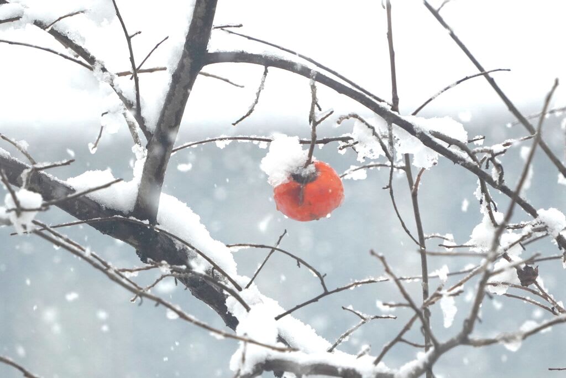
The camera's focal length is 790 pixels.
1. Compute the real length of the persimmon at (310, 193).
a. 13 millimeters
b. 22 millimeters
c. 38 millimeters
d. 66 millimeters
d
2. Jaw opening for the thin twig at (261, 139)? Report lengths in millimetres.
4 millimeters
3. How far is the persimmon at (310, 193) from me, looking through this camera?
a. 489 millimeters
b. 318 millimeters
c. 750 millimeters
c
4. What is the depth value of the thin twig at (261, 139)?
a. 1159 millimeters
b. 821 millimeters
b
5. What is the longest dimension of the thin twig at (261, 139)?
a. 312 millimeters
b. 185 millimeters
b
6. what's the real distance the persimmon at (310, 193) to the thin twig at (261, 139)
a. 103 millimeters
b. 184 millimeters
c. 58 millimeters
a
